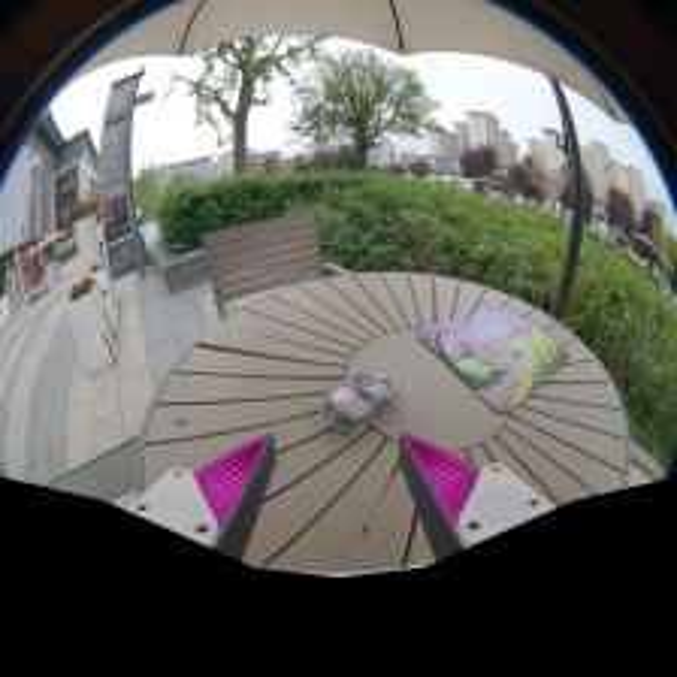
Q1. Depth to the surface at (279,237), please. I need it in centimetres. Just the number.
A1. 104.7

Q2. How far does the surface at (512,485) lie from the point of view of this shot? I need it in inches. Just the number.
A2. 3.0

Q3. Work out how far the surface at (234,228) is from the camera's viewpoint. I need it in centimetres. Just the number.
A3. 94.8

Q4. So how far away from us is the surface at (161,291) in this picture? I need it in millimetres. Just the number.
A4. 2781

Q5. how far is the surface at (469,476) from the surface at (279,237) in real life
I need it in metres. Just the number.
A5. 1.113

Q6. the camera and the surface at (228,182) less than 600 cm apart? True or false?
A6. True.

